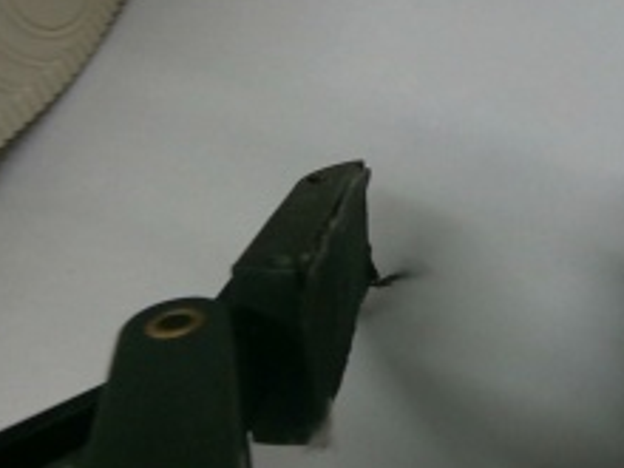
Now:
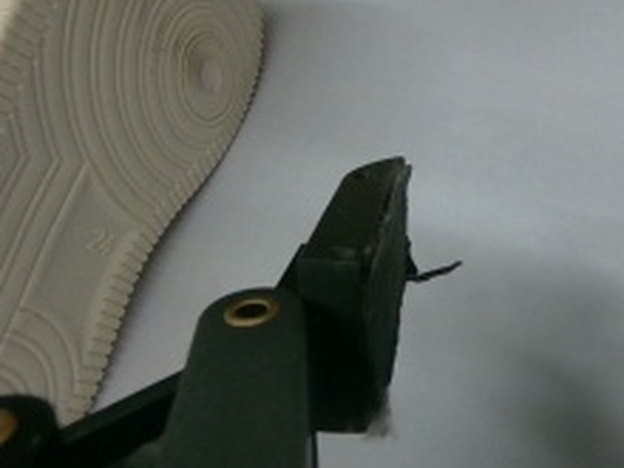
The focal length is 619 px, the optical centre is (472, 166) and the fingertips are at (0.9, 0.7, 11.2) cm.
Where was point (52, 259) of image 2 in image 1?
out of view
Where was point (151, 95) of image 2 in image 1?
out of view
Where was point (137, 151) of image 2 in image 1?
out of view
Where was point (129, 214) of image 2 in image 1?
out of view
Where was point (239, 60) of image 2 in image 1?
out of view
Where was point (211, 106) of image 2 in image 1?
[52, 11]
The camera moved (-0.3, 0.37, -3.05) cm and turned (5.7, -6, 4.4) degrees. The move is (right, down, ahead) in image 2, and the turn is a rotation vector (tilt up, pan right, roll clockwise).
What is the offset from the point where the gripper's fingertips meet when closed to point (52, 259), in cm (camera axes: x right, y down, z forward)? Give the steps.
In image 1: out of view, so can't triangulate
Estimated depth ≈ 12.2 cm
Right of the camera = (x - centre x) · depth / focal length = (52 - 472) · 12.2 / 619 = -8.3 cm
Down from the camera = (y - centre y) · depth / focal length = (259 - 166) · 12.2 / 619 = 1.8 cm
From the fingertips = (right, down, depth) - fingertips = (-8.3, 1.8, 12.2) - (0.9, 0.7, 11.2) = (-9.2, 1.1, 1.0) cm
Between the fingers? no
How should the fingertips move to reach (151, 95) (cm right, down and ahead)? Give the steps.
In image 1: out of view, so can't triangulate
Estimated depth ≈ 14.3 cm
Right of the camera = (x - centre x) · depth / focal length = (151 - 472) · 14.3 / 619 = -7.4 cm
Down from the camera = (y - centre y) · depth / focal length = (95 - 166) · 14.3 / 619 = -1.6 cm
From the fingertips = (right, down, depth) - fingertips = (-7.4, -1.6, 14.3) - (0.9, 0.7, 11.2) = (-8.3, -2.3, 3.1) cm
Between the fingers? no
